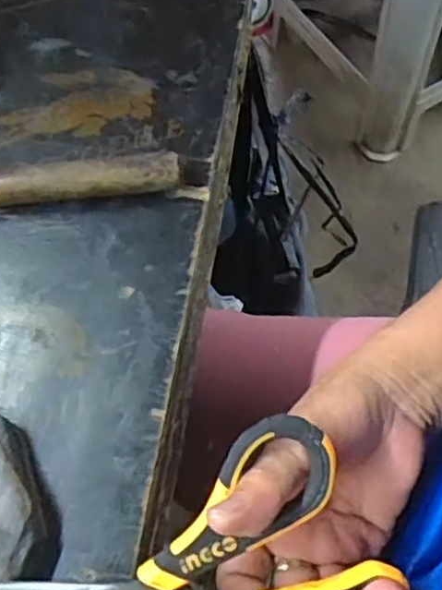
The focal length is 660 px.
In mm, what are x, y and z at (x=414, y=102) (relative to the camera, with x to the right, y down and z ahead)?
(340, -338, 1106)

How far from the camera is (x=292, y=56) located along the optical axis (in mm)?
1369

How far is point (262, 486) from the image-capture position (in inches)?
10.67

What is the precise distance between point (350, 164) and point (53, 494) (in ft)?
3.306

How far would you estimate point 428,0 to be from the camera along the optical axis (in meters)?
0.917

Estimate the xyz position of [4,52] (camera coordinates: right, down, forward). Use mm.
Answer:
(-147, -165, 443)

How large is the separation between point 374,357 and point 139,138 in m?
0.198

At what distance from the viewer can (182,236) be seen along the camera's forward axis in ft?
1.243

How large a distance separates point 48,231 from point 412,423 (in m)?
0.224

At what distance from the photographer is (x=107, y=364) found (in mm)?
354

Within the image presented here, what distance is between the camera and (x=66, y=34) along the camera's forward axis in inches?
17.53

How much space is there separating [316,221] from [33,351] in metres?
0.671

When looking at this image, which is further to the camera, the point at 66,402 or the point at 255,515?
the point at 66,402

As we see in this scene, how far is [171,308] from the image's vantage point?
36.3 centimetres

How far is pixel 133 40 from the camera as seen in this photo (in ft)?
1.453

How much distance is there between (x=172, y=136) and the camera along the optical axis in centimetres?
40.7

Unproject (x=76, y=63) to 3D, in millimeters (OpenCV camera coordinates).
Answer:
(-97, -156, 436)

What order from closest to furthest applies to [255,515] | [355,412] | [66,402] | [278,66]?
[255,515], [355,412], [66,402], [278,66]

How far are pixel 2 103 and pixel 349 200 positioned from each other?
86.0cm

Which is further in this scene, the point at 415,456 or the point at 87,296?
the point at 87,296

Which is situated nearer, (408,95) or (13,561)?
(13,561)

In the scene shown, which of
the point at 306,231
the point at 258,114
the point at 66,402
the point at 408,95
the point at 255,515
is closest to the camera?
the point at 255,515

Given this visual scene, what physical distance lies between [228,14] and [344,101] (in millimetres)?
954
